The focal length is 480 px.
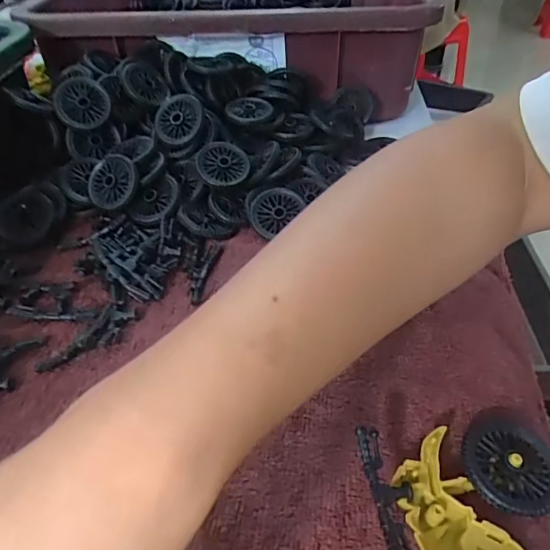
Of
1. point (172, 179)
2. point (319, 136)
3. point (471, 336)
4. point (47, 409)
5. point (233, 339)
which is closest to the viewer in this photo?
point (233, 339)

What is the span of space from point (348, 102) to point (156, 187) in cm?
19.5

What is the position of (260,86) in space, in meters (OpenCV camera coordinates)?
(-0.012, -0.154, 0.394)

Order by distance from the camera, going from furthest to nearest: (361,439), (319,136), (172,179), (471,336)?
(319,136) > (172,179) > (471,336) > (361,439)

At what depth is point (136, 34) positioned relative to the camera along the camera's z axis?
0.398 meters

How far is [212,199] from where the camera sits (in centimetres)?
32.5

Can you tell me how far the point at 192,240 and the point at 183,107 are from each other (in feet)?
0.352

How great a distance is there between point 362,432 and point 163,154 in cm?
24.1

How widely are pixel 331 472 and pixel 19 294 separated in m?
0.202

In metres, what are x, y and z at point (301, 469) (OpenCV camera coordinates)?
(0.011, 0.082, 0.204)

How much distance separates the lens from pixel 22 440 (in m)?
0.214

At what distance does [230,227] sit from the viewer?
31.5 cm

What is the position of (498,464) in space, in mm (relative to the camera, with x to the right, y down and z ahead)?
(91, 77, 195)

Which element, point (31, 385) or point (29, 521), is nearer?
point (29, 521)

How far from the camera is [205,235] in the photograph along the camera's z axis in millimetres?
305

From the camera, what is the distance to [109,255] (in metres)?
0.283

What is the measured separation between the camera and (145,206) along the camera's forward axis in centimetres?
31.8

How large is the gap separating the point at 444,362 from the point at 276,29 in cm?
30.2

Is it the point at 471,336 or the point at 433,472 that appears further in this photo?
the point at 471,336

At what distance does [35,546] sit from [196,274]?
205 millimetres

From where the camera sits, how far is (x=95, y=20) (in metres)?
0.384

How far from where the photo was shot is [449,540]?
17.9 cm
